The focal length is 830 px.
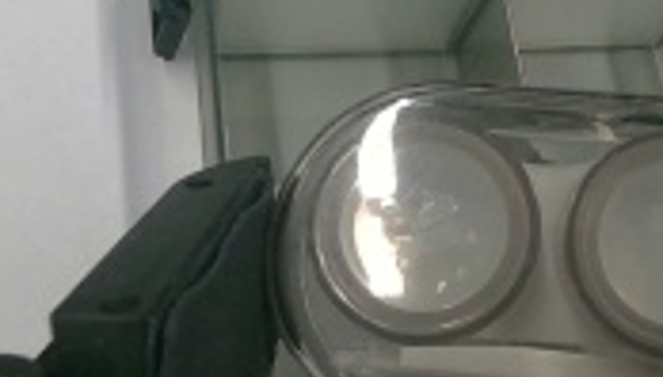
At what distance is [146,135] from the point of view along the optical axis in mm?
199

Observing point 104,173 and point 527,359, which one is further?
point 104,173

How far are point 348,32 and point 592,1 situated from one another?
6.1cm

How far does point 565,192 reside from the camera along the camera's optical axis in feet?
0.283

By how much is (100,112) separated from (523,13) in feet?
0.337

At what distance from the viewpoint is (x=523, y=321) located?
85 millimetres

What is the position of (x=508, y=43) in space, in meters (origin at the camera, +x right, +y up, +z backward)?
(0.039, 0.032, -0.176)

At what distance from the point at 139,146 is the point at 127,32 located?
0.029 m

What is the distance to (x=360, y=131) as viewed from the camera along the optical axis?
90 millimetres

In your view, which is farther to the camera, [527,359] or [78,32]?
[78,32]

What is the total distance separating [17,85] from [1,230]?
0.110ft

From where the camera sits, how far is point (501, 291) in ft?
0.274

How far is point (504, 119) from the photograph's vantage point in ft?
0.289

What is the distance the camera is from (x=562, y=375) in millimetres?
84

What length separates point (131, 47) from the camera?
0.673ft

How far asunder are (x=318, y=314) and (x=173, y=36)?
11.8cm

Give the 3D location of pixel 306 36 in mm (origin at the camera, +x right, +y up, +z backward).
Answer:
(-5, 36, -199)

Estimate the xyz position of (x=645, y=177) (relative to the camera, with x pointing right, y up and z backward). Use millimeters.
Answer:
(33, 1, -84)

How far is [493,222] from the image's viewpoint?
0.085 metres

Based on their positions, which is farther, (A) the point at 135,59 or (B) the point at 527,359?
(A) the point at 135,59
